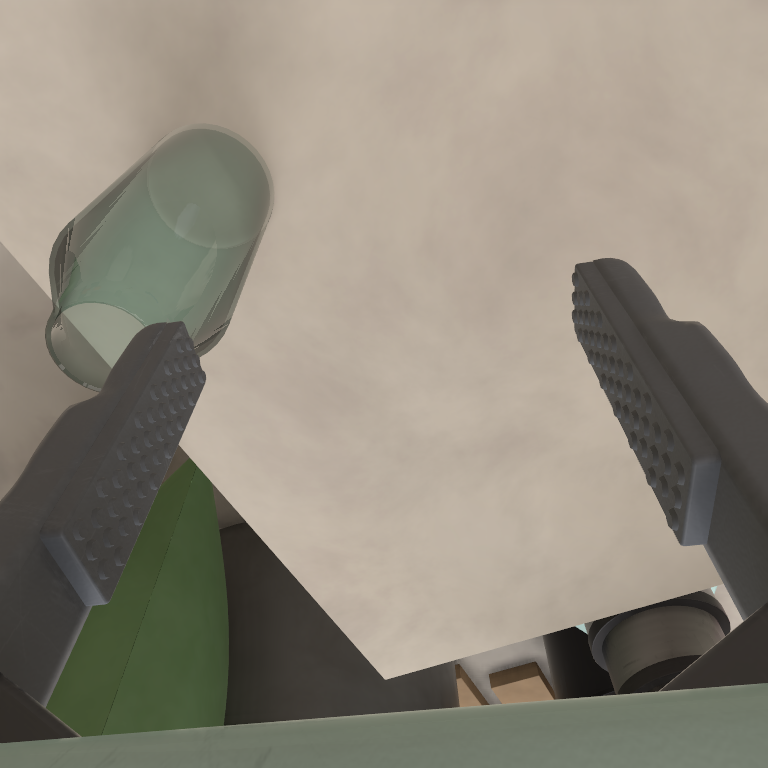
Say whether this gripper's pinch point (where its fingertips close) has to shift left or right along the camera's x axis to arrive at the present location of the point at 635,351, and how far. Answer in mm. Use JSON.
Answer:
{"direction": "right", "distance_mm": 40}

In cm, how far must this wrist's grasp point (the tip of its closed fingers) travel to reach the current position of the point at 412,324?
24.7

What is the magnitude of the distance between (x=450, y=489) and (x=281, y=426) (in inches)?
5.16

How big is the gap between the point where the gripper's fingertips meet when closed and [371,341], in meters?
0.252

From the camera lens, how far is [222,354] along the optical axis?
0.389m

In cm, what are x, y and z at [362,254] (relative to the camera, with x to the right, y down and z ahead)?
(-1.2, -7.3, 35.3)

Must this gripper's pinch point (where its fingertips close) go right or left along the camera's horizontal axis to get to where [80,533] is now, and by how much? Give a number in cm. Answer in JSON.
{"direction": "left", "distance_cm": 4.1}

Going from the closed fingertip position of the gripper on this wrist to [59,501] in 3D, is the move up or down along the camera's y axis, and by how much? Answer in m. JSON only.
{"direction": "down", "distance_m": 0.029}

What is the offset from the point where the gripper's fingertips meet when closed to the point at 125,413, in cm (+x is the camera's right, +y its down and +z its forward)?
(-4.2, 1.8, -2.8)

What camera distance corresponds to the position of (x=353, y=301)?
1.214ft

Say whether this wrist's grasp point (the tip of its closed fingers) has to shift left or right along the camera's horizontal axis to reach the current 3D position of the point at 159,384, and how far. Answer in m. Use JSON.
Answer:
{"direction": "left", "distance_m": 0.041}

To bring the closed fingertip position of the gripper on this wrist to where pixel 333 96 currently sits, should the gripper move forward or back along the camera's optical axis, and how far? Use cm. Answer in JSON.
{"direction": "forward", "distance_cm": 17.2}

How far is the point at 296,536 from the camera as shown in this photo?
0.483m

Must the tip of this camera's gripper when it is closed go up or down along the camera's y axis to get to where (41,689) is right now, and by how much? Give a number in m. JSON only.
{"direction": "down", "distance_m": 0.052}

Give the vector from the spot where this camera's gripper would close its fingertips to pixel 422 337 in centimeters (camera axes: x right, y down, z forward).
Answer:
(2.4, -1.6, 25.0)

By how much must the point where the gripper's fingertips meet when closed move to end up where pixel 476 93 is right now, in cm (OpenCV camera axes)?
(4.6, -12.9, 17.3)

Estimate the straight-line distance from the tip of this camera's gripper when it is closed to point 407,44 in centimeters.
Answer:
21.7

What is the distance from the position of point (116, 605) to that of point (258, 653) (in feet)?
1.132

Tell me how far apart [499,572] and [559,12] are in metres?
0.392

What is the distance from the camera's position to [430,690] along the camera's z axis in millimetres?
1148
